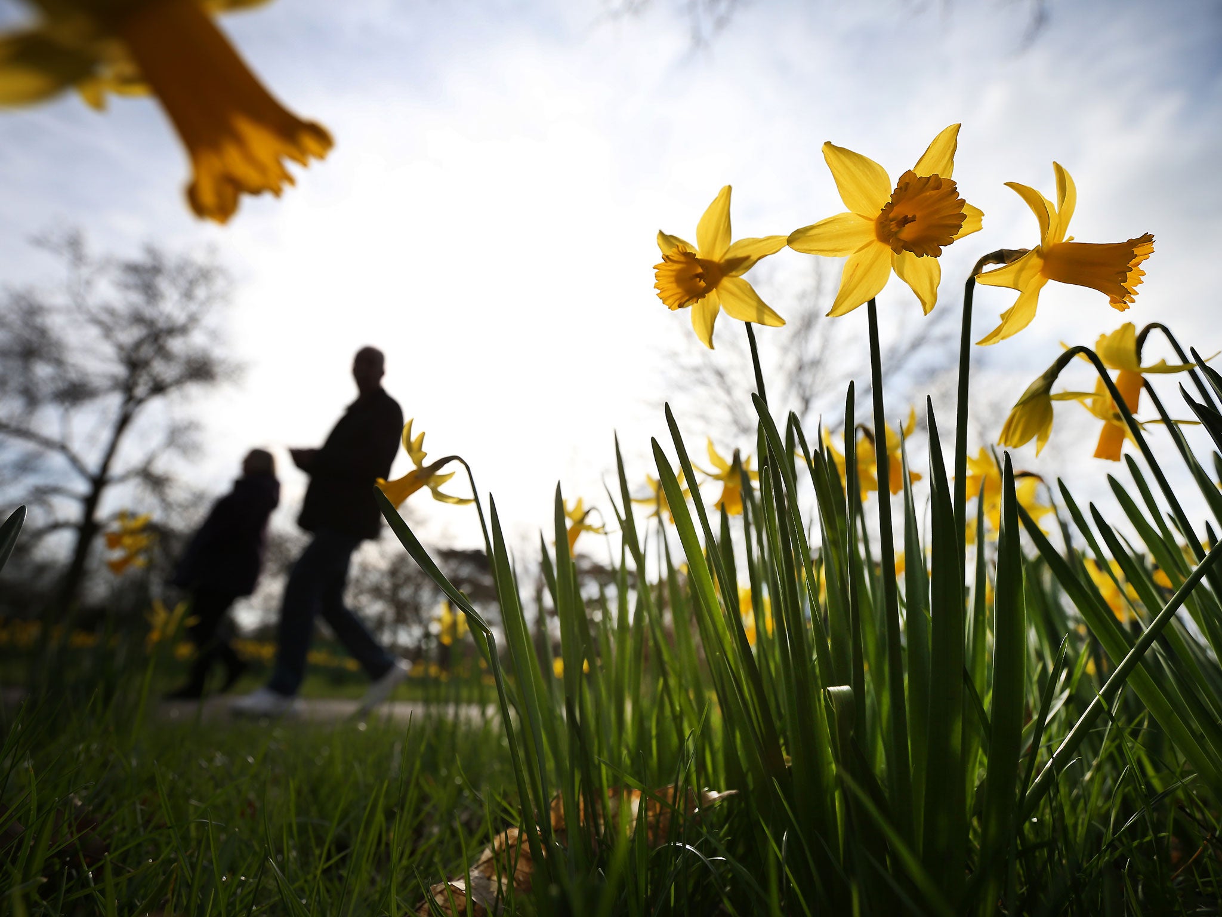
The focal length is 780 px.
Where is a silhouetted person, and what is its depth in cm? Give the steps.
Location: (335, 542)
Edge pixels: (287, 710), (375, 351)
Apparent span = √((375 − 287)² + (710 − 351)²) = 370 px
Real span ≈ 185.6 cm
Depth = focal length × real span ÷ apparent span = 780 × 185.6 ÷ 370 = 391.3 cm
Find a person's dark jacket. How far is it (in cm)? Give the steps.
Location: (353, 468)
Edge pixels: (329, 527), (384, 391)
Apparent span = √((384 − 329)² + (527 − 391)²) = 147 px
Real span ≈ 57.6 cm
Depth = focal length × real span ÷ apparent span = 780 × 57.6 ÷ 147 = 305.6 cm
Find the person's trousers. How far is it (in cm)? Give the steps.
Location: (324, 599)
Edge pixels: (295, 694), (329, 528)
Apparent span = √((329 − 295)² + (694 − 528)²) = 169 px
Real span ≈ 89.8 cm
Depth = focal length × real span ÷ apparent span = 780 × 89.8 ÷ 169 = 414.5 cm
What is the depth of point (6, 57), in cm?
65.5
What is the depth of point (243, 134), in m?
0.794
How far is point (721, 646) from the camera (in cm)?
126.2
